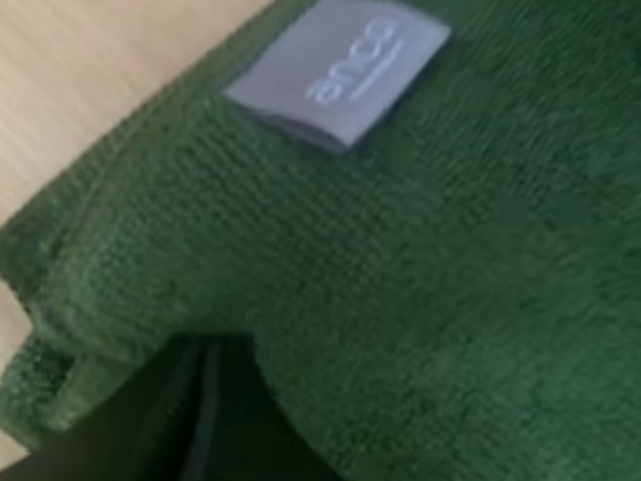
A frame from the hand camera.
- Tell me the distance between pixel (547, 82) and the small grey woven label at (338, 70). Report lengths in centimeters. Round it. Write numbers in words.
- four centimetres
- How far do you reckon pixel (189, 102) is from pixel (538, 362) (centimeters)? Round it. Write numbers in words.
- eight centimetres
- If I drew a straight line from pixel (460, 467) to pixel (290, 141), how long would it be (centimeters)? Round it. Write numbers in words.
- six centimetres
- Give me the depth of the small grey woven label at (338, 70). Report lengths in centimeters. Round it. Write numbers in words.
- eleven centimetres
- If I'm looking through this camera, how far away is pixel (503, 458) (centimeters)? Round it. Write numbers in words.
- twelve centimetres
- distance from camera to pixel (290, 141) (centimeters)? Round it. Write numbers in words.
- eleven centimetres
